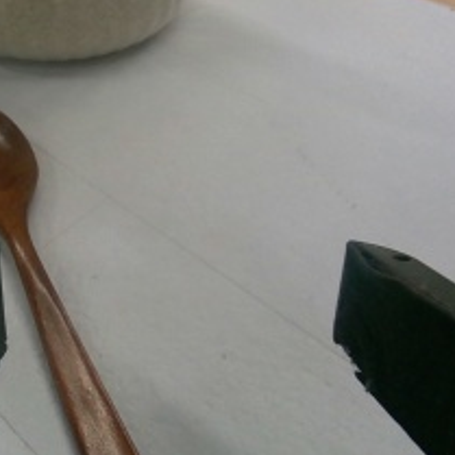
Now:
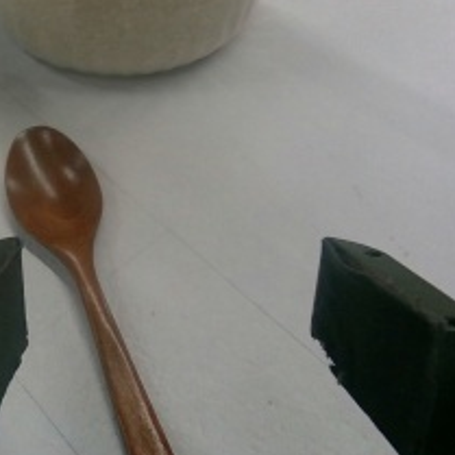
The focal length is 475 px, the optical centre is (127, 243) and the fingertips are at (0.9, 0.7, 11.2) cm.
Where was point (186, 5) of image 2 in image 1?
out of view
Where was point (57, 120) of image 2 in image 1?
out of view
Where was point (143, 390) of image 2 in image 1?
[85, 353]
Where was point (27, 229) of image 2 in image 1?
out of view
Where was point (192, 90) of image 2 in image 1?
[131, 73]
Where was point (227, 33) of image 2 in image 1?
[161, 16]
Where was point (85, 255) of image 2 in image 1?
[21, 224]
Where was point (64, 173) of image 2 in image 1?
out of view
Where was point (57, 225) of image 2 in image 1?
out of view
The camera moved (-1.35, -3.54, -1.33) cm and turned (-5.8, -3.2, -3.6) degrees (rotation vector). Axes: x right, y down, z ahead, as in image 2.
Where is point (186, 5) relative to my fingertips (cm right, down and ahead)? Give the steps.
Match in image 1: out of view, so can't triangulate
Estimated depth ≈ 22.4 cm
Right of the camera = (x - centre x) · depth / focal length = (186 - 127) · 22.4 / 475 = 2.8 cm
Down from the camera = (y - centre y) · depth / focal length = (5 - 243) · 22.4 / 475 = -11.2 cm
Offset = (right, down, depth) - fingertips = (2.8, -11.2, 22.4) - (0.9, 0.7, 11.2) = (1.9, -11.9, 11.2) cm
Between the fingers? no
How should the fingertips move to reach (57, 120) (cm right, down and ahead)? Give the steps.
Match in image 1: out of view, so can't triangulate
Estimated depth ≈ 25.7 cm
Right of the camera = (x - centre x) · depth / focal length = (57 - 127) · 25.7 / 475 = -3.8 cm
Down from the camera = (y - centre y) · depth / focal length = (120 - 243) · 25.7 / 475 = -6.7 cm
Offset = (right, down, depth) - fingertips = (-3.8, -6.7, 25.7) - (0.9, 0.7, 11.2) = (-4.7, -7.4, 14.5) cm
Between the fingers? no
